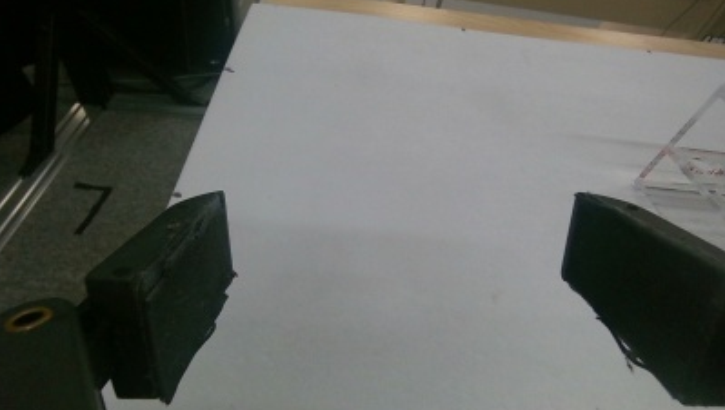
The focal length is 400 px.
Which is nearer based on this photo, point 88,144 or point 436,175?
point 436,175

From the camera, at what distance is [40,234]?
2.994 feet

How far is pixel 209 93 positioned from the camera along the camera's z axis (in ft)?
4.402

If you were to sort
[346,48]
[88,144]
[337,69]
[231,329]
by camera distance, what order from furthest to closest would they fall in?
[88,144]
[346,48]
[337,69]
[231,329]

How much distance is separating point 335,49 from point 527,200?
195 millimetres

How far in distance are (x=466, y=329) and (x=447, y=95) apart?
0.620 feet

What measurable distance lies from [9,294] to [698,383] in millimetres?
1097

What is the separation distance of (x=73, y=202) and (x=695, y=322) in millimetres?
1218

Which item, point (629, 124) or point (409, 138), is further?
point (629, 124)

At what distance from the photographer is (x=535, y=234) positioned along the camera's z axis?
0.210 metres

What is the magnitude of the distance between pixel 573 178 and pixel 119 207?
3.499 feet

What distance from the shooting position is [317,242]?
186 millimetres

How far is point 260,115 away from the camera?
248mm

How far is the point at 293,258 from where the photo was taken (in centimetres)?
17.7

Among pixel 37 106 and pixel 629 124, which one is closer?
pixel 629 124

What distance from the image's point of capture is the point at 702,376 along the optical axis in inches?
2.78

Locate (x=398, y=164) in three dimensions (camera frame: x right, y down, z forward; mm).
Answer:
(21, -24, 233)

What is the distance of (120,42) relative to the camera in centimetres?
115.2

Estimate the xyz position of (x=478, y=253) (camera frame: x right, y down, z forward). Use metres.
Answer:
(0.057, 0.024, 0.196)

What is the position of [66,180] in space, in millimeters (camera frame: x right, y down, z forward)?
(-790, -66, 1031)

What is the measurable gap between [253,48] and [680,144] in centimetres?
33.2

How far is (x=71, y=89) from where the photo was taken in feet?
4.154

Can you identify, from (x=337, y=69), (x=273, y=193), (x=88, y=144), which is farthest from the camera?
(x=88, y=144)
